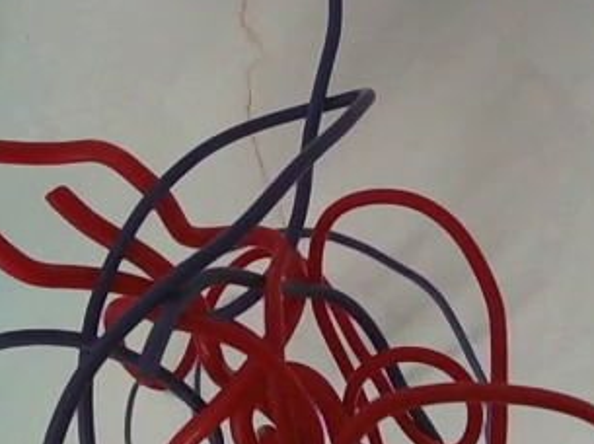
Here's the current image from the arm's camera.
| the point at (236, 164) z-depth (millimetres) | 232 |
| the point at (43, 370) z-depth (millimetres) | 300 |
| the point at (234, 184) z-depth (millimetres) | 234 |
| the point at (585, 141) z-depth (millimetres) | 179 |
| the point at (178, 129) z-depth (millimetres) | 241 |
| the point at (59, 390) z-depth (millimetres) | 297 |
